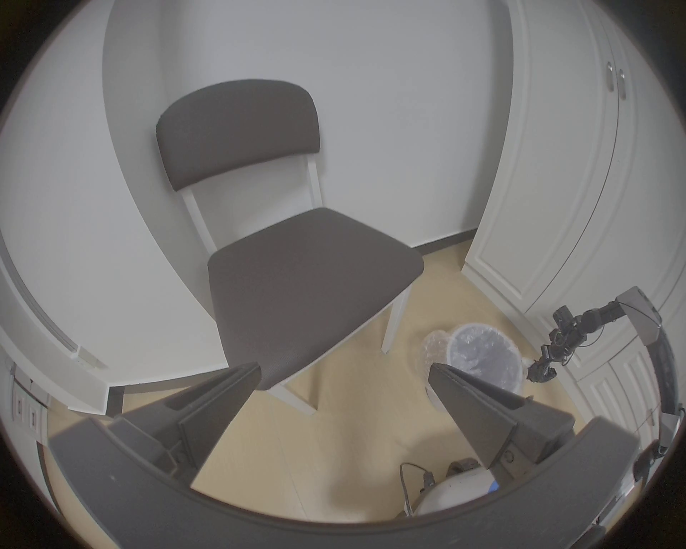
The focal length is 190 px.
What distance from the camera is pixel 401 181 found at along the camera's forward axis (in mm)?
674

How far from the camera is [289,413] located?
49.9 cm

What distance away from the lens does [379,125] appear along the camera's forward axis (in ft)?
1.640

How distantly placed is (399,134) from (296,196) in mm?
426

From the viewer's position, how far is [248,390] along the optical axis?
0.253 feet

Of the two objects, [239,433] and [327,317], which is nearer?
[327,317]

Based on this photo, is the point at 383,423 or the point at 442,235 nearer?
the point at 383,423

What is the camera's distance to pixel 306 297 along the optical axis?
288 millimetres

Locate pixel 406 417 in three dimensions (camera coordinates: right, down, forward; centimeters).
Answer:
(20.0, 44.8, 47.4)

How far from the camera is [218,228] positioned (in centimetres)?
50.8

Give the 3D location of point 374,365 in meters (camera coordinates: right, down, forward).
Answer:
(0.114, 0.322, 0.611)

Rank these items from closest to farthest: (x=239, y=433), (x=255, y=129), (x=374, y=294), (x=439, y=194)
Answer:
(x=374, y=294) < (x=255, y=129) < (x=239, y=433) < (x=439, y=194)

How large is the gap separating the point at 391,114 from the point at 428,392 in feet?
3.051

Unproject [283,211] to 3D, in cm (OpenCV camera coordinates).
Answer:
(-19.6, -20.9, 57.0)

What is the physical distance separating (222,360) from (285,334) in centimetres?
45.2

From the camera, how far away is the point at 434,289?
33.79 inches

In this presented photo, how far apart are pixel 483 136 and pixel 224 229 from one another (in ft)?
4.016

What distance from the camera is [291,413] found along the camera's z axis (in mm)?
497

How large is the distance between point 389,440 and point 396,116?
1036 mm

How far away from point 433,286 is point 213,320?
0.917m

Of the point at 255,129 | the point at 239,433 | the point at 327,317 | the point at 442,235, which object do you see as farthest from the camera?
the point at 442,235

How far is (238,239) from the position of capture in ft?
1.832

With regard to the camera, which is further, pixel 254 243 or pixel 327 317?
pixel 254 243
